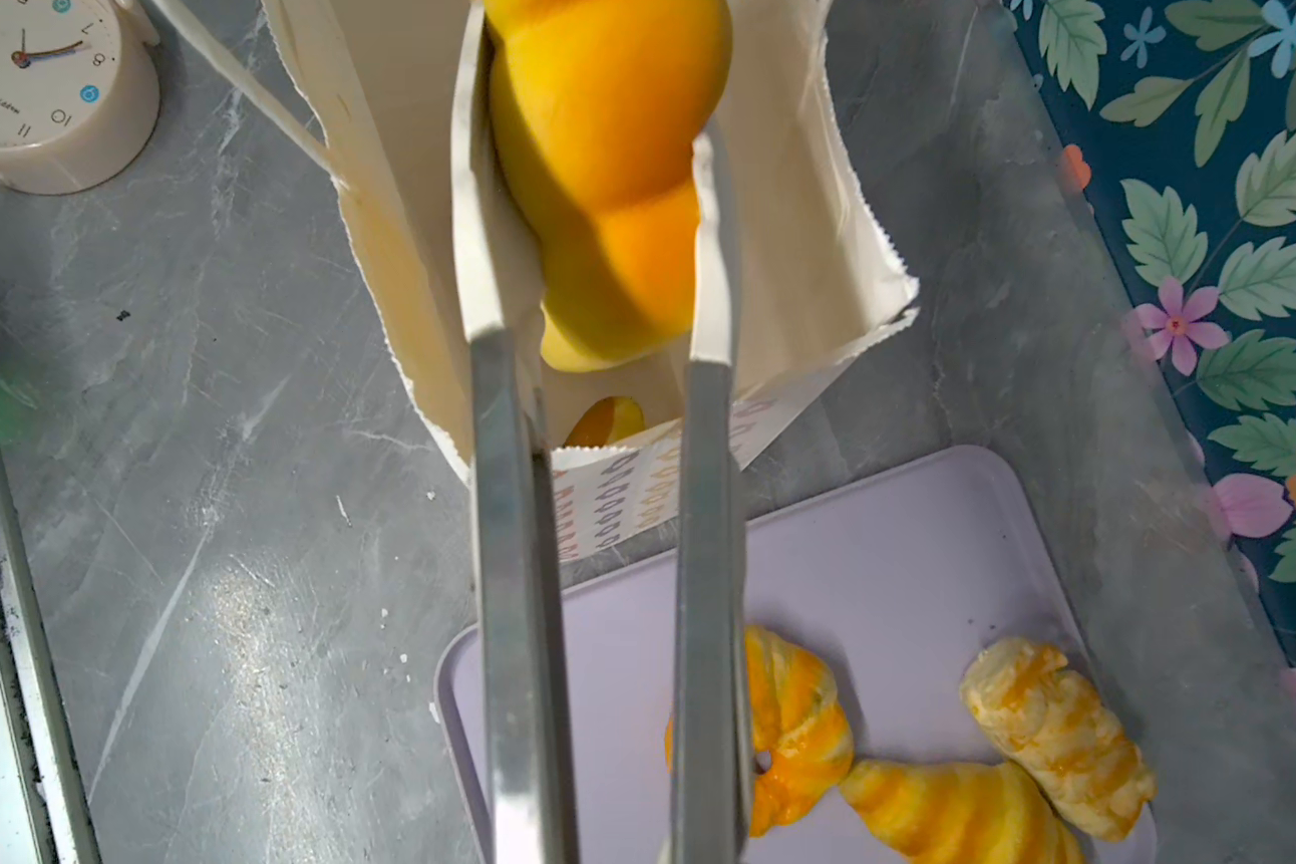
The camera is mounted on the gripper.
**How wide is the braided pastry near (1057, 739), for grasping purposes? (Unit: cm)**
5.6cm

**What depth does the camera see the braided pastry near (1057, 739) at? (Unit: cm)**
37.7cm

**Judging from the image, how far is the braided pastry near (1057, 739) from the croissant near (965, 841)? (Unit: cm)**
7.6cm

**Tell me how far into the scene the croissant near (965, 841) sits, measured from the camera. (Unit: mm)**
365mm

